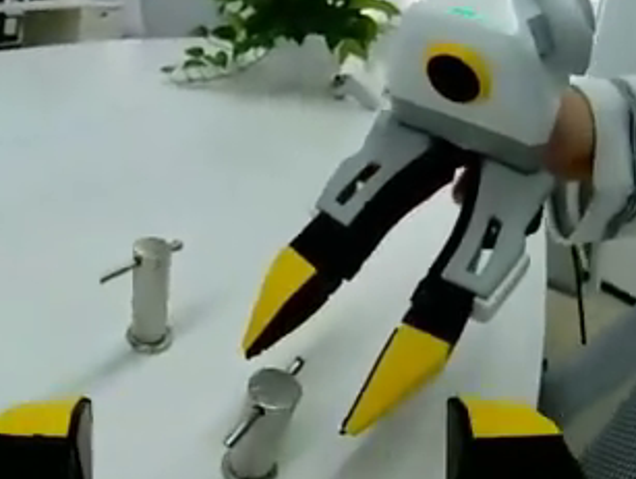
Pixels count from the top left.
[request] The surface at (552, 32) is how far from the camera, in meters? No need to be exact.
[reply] 0.14 meters.
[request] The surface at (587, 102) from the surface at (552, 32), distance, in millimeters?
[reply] 78 millimeters.
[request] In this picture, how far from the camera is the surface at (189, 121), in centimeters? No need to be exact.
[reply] 58 centimeters.
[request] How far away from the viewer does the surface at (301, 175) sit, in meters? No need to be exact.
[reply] 0.50 meters.
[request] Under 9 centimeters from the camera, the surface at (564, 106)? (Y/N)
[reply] N.
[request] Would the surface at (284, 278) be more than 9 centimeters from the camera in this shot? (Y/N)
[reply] Y.
